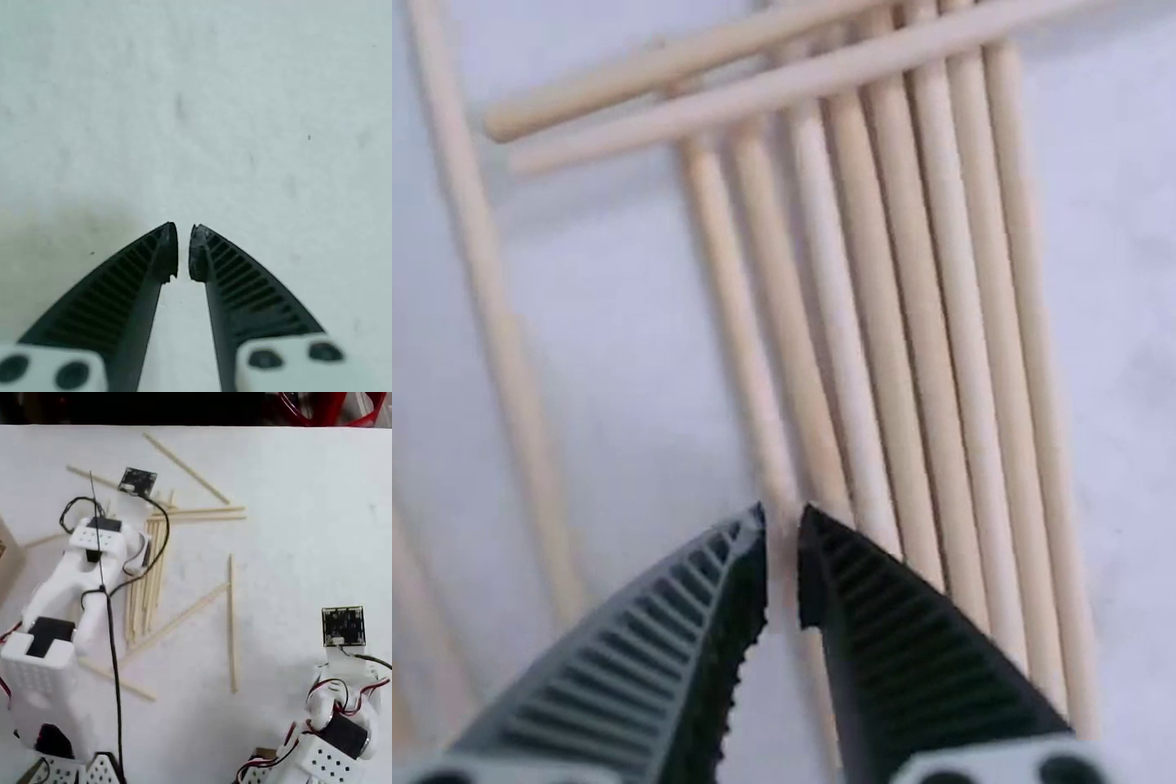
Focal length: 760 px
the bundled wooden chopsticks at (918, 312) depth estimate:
13.3 cm
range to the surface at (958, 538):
14.3 cm
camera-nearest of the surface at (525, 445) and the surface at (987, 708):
the surface at (987, 708)
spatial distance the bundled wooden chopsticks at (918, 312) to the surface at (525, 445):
7.4 cm
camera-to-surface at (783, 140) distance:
12.8 cm
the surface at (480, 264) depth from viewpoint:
13.0 cm
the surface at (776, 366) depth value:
13.7 cm
